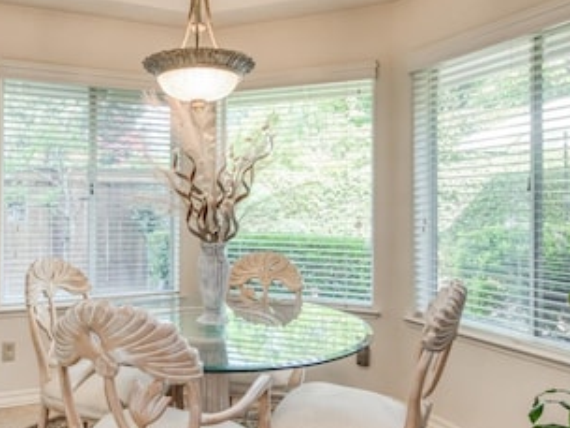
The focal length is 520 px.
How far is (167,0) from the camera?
3.29 m

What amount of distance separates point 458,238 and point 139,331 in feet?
7.71

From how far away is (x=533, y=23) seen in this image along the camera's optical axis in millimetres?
2768

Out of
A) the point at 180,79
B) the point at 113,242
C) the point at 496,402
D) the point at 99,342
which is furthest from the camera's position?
the point at 113,242

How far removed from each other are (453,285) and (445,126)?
62.2 inches

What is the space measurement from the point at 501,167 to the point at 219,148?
1.76 m

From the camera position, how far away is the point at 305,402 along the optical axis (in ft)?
6.79

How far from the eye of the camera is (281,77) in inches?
144

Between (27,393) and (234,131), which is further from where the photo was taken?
(234,131)

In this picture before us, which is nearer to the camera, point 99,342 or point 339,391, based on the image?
point 99,342

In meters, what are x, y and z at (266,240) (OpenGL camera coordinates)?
(-0.16, -0.18, -3.71)

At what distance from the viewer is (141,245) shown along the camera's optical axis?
141 inches

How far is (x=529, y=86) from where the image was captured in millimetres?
2842

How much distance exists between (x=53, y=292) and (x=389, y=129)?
2308 mm

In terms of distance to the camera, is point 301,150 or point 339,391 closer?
point 339,391

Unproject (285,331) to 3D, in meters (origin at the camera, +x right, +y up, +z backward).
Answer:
(-0.02, -0.49, -2.22)

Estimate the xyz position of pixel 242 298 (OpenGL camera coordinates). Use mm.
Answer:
(-252, -455, -2841)

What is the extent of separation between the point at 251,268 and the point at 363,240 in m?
0.95

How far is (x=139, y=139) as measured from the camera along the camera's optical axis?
141 inches

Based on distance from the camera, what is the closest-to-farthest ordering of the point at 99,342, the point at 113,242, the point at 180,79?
1. the point at 99,342
2. the point at 180,79
3. the point at 113,242

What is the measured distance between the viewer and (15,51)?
123 inches

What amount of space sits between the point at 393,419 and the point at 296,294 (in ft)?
3.27

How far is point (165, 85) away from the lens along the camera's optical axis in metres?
2.22
